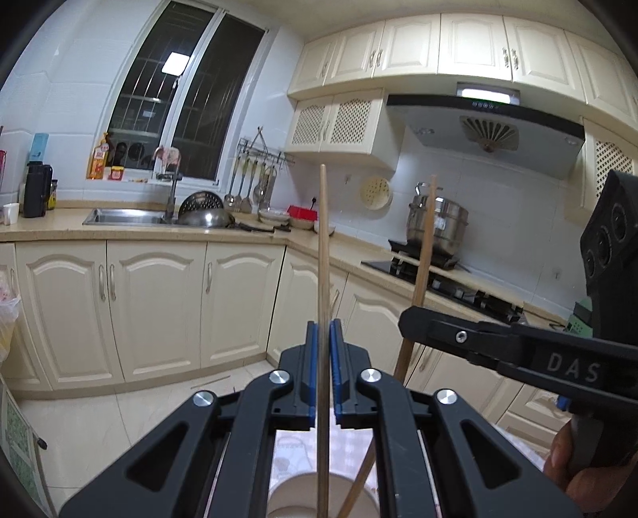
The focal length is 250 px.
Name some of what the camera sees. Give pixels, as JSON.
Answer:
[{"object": "pale chopstick", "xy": [323, 255]}, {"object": "darker chopstick", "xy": [424, 247]}, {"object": "cup", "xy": [303, 492]}]

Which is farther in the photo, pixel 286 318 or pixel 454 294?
pixel 286 318

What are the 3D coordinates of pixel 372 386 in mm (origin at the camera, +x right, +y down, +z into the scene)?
(17, 39, 73)

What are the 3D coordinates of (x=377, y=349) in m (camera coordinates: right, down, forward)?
(0.222, 0.329, 0.917)

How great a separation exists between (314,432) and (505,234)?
1.300m

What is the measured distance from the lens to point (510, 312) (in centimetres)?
77.9

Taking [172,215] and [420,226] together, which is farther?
[172,215]

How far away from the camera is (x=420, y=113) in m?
0.889

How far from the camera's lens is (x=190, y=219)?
1025 millimetres

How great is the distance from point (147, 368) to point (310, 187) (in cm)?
168.7

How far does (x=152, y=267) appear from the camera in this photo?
2.560 feet

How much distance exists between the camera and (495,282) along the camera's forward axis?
1.068m

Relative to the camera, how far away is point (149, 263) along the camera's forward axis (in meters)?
0.766

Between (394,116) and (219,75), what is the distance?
1.190 m

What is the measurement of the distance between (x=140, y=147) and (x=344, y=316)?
148.6cm

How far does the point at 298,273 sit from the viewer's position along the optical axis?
119.9cm

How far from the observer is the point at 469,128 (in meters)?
0.863

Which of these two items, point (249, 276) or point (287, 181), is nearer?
point (249, 276)
